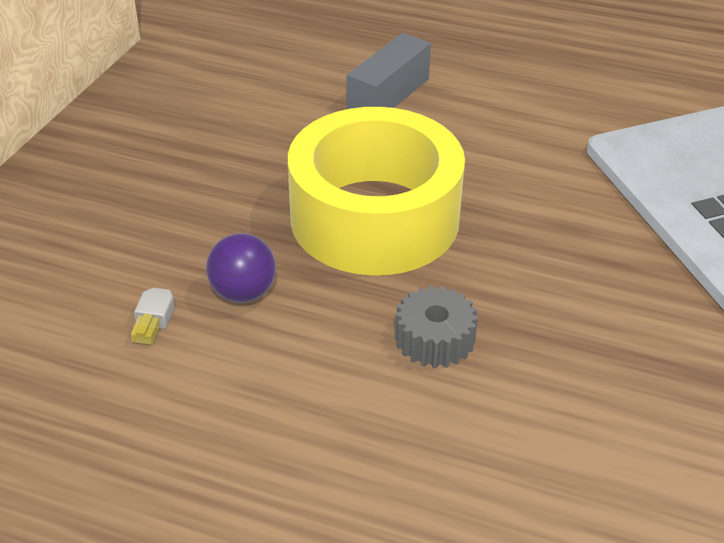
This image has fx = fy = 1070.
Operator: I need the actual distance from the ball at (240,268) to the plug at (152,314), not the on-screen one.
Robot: 56 mm
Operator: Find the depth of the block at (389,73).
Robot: 744 mm
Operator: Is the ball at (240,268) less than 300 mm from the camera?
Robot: no
